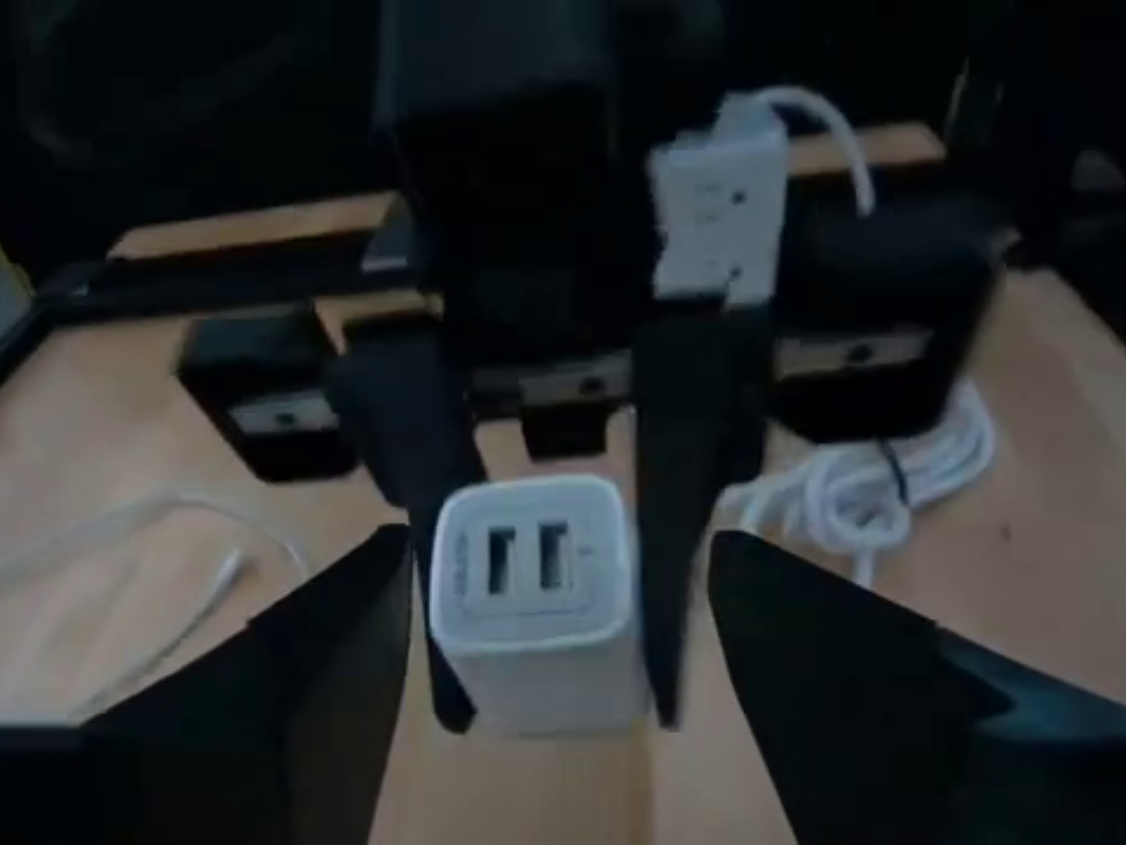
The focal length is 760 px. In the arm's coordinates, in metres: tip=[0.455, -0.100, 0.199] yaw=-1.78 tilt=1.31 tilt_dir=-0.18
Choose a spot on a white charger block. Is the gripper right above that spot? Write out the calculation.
White charger block: at (536, 625)
Where the gripper would land: (563, 615)
Error right in the image ≈ -0.005 m
Error up in the image ≈ -0.001 m
Image right, in the arm's axes = (cos(yaw), sin(yaw)) = (cos(-1.78), sin(-1.78)) = (-0.208, -0.978)
Image up, in the arm's axes = (-sin(yaw), cos(yaw)) = (0.978, -0.208)
Move = error right × image right + error up × image up = -0.005 × (-0.208, -0.978) + (-0.001) × (0.978, -0.208) = (0.000, 0.005) m
Target = tip + move = (0.455, -0.100) + (0.000, 0.005) = (0.455, -0.095) m
Length of the move = √(0.000² + 0.005²) = 0.005 m
Lined up (within 0.02 m)? 0.005 < 0.02, so yes
